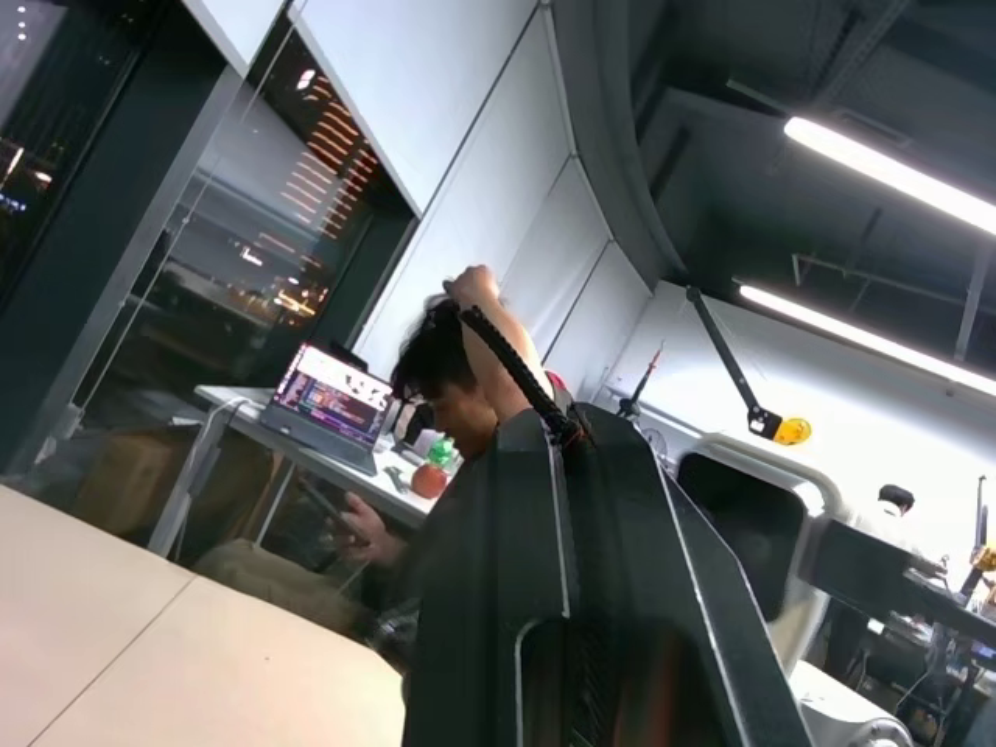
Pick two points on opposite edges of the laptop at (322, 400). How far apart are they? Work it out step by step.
Physical size ≈ 28.0 cm
Opposite edges: (280, 379), (380, 430)
Apparent size = √((380 - 280)² + (430 - 379)²) = 112 px
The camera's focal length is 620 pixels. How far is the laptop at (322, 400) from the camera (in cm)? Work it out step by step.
Distance from the camera = focal length × physical size / apparent size = 620 × 28.0 / 112 = 155.0 cm
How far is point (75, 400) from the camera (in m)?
1.288
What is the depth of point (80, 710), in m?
0.379
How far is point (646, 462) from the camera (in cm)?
7.6
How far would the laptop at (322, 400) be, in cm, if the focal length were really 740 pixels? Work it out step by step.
Distance from the camera = focal length × physical size / apparent size = 740 × 28.0 / 112 = 185.0 cm
